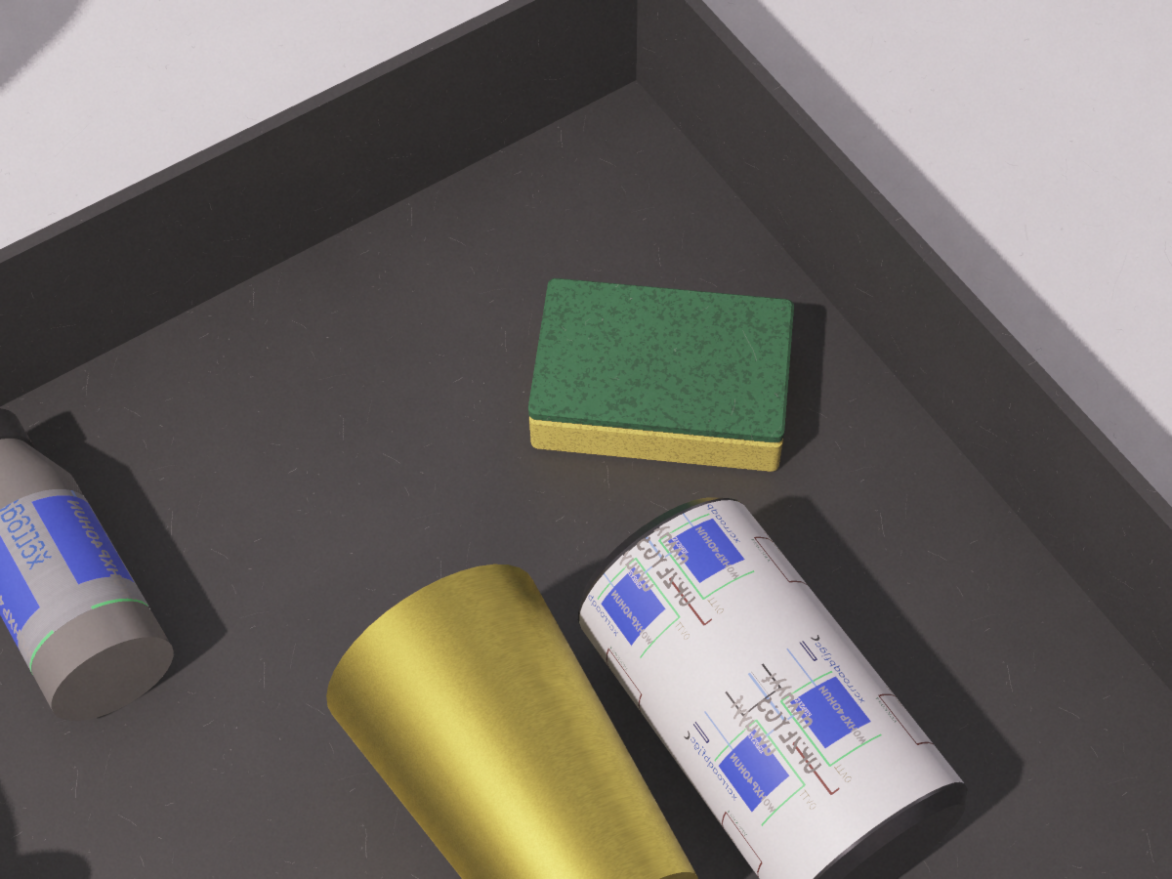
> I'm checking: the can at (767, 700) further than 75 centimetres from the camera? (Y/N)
N
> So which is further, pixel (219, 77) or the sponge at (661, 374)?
pixel (219, 77)
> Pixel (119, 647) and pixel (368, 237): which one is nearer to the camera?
pixel (119, 647)
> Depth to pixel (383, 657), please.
54.3 centimetres
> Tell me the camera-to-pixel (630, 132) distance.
73.0 centimetres
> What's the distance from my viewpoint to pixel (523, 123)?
72.2 centimetres
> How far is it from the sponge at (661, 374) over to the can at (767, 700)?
14.5 centimetres
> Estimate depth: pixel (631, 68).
73.6 centimetres
